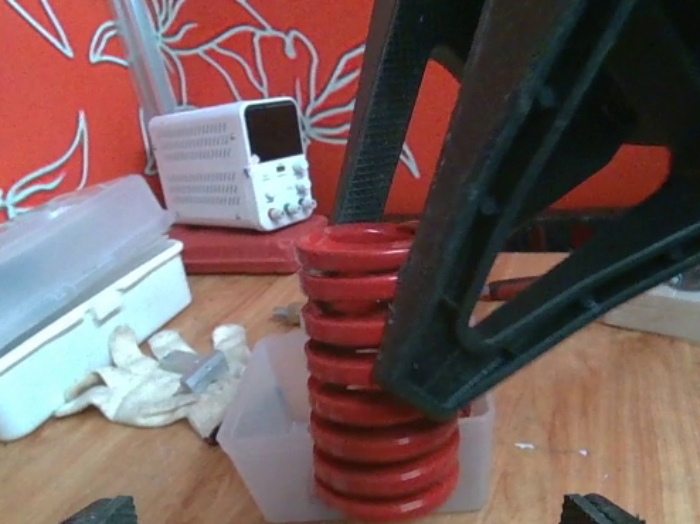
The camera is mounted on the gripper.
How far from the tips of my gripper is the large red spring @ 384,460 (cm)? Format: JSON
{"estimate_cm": 1.2}
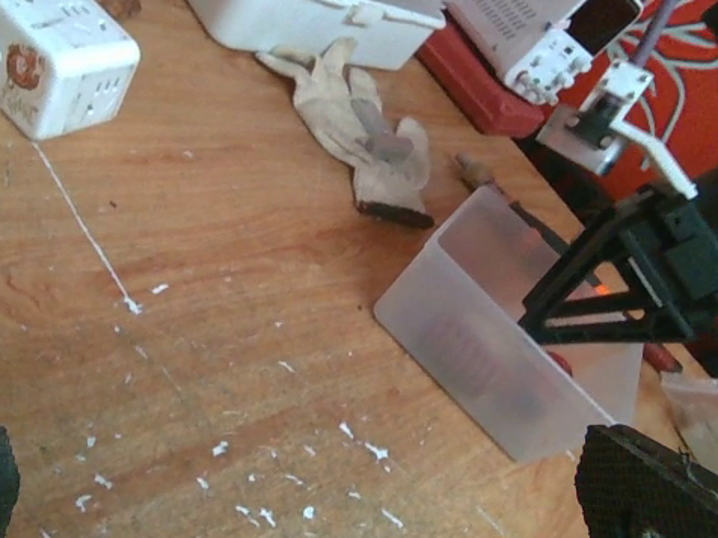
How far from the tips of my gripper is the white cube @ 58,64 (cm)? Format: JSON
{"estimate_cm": 24.6}
